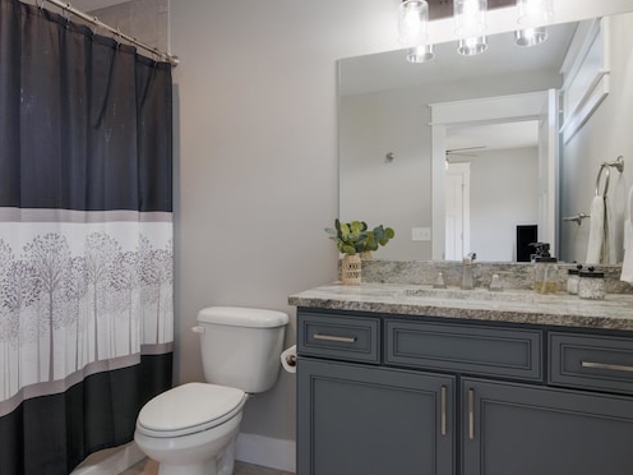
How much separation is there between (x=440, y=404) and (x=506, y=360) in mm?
244

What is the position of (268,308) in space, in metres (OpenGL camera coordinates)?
(-0.25, -0.36, -2.24)

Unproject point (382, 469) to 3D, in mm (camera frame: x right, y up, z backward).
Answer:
(218, -781, -1512)

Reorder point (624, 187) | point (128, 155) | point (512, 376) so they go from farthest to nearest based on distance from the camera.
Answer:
point (128, 155), point (624, 187), point (512, 376)

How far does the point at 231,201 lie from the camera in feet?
7.59

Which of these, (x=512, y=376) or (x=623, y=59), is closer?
(x=512, y=376)

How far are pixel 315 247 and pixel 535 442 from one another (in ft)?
3.86

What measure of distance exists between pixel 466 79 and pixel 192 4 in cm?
151

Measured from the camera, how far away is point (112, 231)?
203 centimetres

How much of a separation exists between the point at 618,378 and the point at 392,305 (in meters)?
0.63

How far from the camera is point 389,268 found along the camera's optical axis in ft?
6.75

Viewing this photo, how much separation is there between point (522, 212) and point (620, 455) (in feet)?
3.10

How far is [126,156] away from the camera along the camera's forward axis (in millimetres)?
2109

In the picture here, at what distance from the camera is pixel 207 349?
83.7 inches

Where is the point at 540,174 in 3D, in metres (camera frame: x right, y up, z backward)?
(0.91, 0.26, -1.89)

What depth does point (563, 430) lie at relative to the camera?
132cm

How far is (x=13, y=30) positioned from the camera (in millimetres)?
1603

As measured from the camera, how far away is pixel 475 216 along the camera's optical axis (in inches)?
77.0

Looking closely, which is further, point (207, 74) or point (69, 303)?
point (207, 74)

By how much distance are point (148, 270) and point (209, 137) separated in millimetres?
773

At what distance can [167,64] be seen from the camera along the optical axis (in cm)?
235

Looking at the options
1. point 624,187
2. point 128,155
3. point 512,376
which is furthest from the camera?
point 128,155

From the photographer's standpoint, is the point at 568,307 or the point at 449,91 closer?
the point at 568,307
